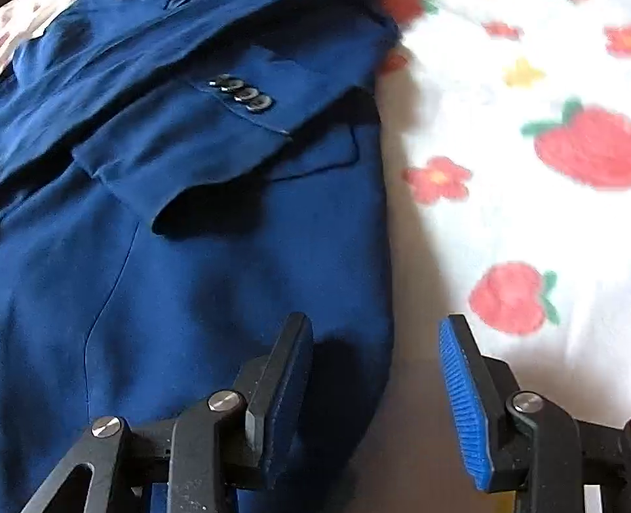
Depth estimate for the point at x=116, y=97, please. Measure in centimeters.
I'd say 23.2 cm.
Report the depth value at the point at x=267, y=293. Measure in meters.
About 0.151 m.
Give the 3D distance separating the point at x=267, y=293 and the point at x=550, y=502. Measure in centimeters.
About 12.0 cm, straight-line.
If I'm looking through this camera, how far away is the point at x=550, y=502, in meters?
That's 0.048 m.
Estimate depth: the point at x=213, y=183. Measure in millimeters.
187 mm or so.
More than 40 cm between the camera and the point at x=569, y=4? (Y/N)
N
